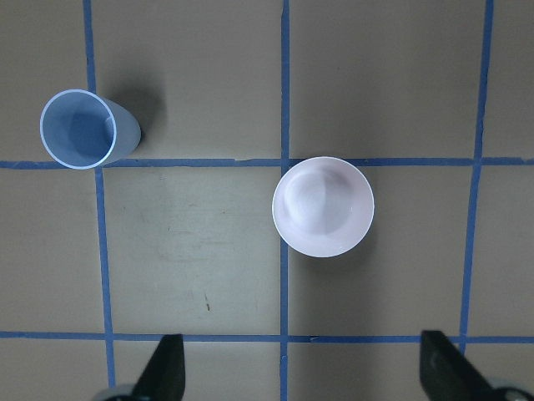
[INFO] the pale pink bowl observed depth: 490 millimeters
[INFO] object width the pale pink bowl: 119 millimeters
